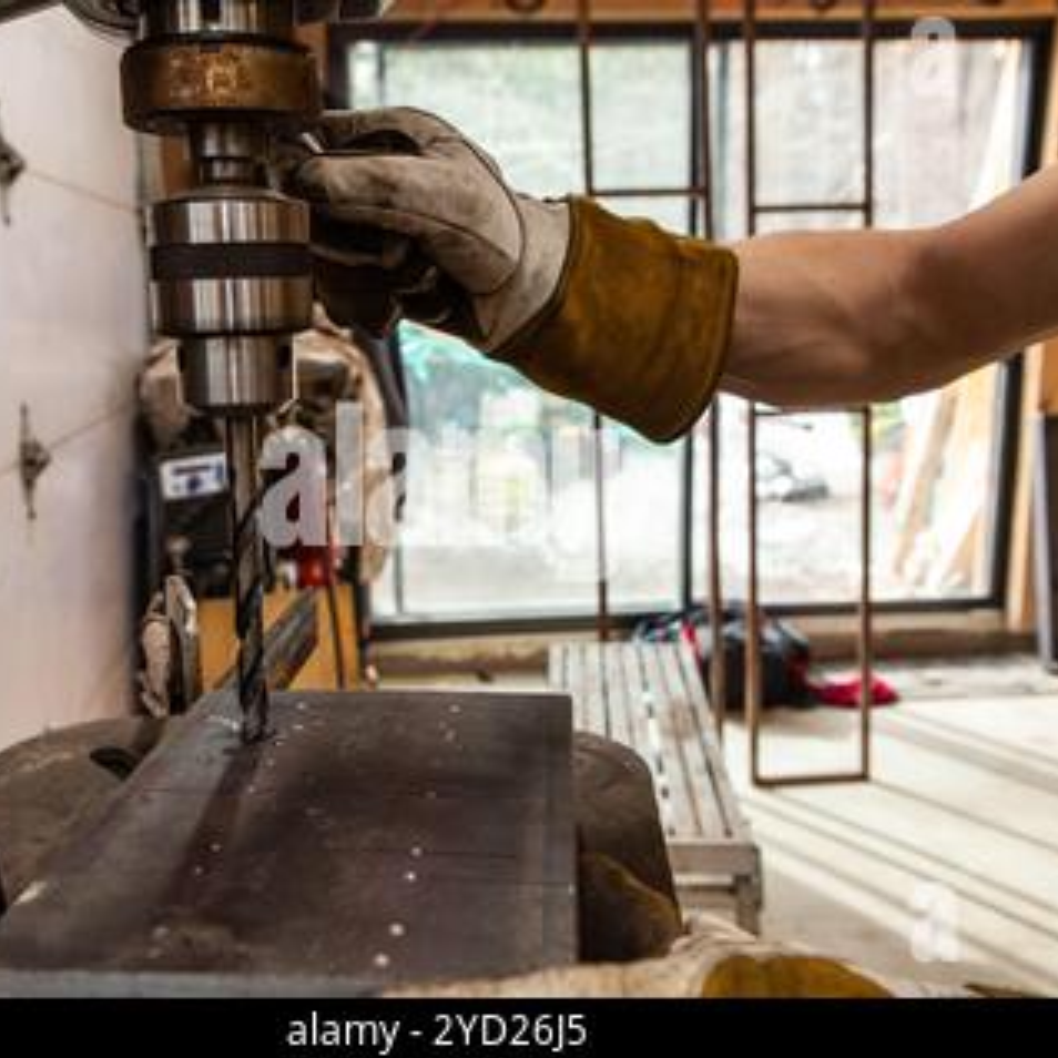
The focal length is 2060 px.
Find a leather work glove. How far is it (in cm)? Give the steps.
Location: (514, 271)
Edge pixels: (294, 168), (720, 367)
Span in pixels = √((720 − 294)² + (367 − 168)²) = 470 px
Physical span ≈ 23.2 cm
Distance = focal length × physical span / span in pixels = 2060 × 23.2 / 470 = 101.7 cm
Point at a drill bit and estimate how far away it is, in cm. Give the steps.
Location: (247, 573)
Edge pixels: (241, 417), (254, 740)
Span in pixels = √((254 − 241)² + (740 − 417)²) = 323 px
Physical span ≈ 14.3 cm
Distance = focal length × physical span / span in pixels = 2060 × 14.3 / 323 = 91.2 cm
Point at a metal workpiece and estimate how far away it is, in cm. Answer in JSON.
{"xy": [311, 860], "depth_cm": 82.4}
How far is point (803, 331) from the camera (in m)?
1.171
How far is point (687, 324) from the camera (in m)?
1.054
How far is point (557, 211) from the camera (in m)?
1.015
